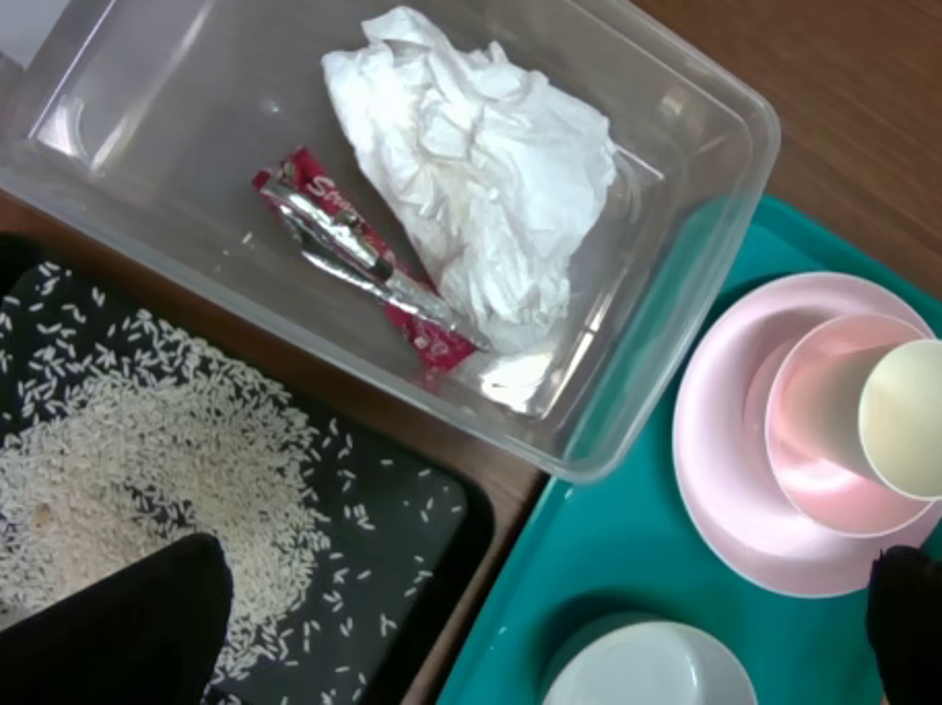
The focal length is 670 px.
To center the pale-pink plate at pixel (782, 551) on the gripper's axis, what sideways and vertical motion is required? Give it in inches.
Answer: Move the gripper 5.3 inches to the right and 8.4 inches down.
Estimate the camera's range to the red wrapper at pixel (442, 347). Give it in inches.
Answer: 13.5 inches or so.
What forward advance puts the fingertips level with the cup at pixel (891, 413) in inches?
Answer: Approximately 8.1 inches.
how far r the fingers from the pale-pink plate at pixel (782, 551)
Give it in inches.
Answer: 13.3 inches, roughly.
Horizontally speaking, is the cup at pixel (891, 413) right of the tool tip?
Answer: yes
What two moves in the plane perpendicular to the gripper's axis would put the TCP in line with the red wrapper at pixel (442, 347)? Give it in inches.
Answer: The sideways and vertical offset from the gripper's axis to the red wrapper at pixel (442, 347) is 2.2 inches to the left and 3.3 inches down.
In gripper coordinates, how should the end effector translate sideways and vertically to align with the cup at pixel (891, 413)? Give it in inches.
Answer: Aligning the claw with the cup at pixel (891, 413) in gripper coordinates takes 6.5 inches to the right and 4.1 inches down.
